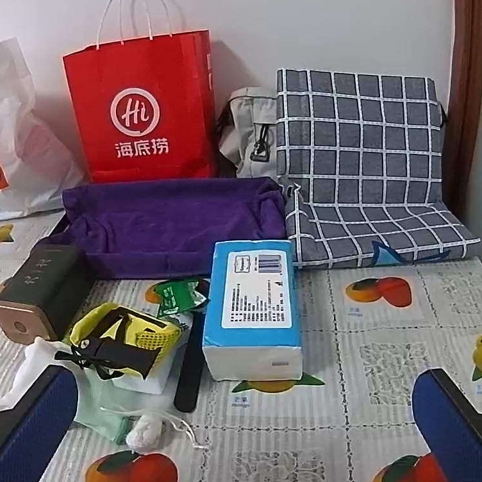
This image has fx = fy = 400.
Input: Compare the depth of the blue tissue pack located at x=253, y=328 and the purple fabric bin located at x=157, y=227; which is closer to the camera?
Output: The blue tissue pack
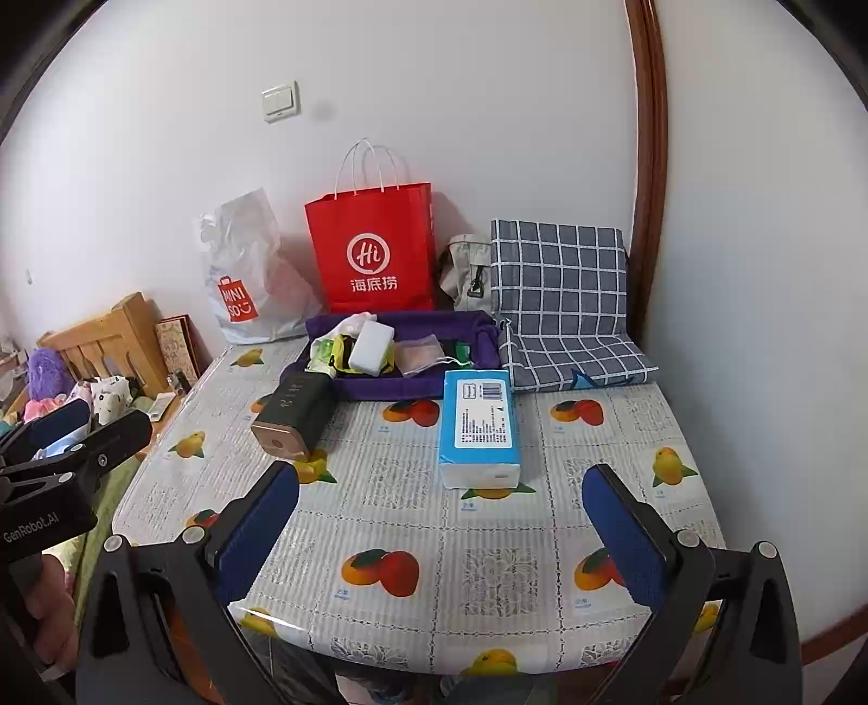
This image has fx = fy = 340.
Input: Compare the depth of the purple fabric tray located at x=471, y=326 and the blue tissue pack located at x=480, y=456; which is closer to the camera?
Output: The blue tissue pack
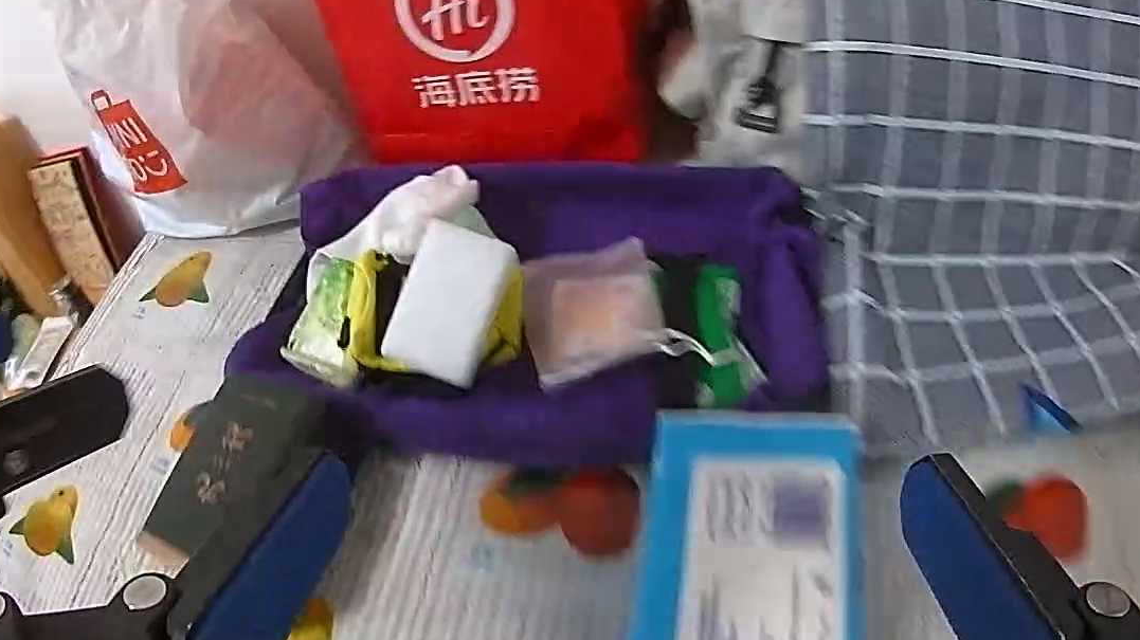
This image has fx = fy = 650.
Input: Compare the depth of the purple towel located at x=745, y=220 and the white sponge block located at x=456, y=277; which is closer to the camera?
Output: The white sponge block
